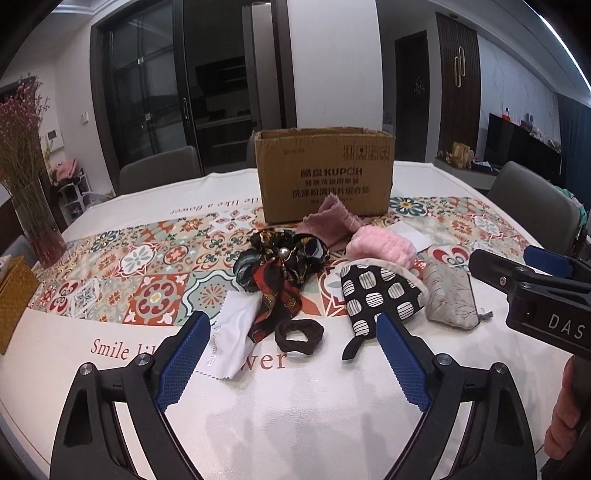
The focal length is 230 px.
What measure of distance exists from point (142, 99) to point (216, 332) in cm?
184.5

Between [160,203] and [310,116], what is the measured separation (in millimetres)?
1121

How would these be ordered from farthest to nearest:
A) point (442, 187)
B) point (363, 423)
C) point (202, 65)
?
point (202, 65), point (442, 187), point (363, 423)

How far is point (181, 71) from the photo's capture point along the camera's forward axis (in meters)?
1.04

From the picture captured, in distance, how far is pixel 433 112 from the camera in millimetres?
1924

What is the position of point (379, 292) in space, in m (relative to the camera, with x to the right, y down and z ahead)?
(0.090, 0.043, 0.222)

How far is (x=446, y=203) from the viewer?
443 millimetres

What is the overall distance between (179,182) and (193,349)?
0.75m

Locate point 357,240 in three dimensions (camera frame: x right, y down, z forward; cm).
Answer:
(7.9, -1.3, 27.1)

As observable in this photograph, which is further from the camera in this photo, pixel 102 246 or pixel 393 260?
pixel 102 246

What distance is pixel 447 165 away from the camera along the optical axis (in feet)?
6.18

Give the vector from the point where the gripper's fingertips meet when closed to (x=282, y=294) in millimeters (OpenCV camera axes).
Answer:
(-12, 13, 117)

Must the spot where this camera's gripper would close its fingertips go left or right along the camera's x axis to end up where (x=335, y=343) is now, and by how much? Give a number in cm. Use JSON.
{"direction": "right", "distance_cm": 4.3}

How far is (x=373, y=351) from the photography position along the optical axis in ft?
0.66

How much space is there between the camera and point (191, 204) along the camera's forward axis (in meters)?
0.52

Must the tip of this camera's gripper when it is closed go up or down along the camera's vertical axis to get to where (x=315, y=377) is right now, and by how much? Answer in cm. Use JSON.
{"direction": "down", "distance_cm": 8.1}

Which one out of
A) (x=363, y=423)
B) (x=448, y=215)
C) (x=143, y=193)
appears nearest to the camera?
(x=363, y=423)

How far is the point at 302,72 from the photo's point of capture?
107.7 centimetres

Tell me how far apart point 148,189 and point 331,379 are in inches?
33.57

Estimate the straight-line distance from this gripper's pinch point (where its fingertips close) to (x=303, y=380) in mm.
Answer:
100

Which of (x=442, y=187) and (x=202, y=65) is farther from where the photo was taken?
(x=202, y=65)

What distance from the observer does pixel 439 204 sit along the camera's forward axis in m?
0.44

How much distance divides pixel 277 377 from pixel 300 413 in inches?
1.66

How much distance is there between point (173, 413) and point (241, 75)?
12.375 ft

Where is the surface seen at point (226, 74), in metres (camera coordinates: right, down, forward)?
(-1.012, -2.676, 2.568)

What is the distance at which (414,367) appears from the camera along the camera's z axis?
6.8cm

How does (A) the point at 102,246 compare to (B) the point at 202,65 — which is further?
(B) the point at 202,65
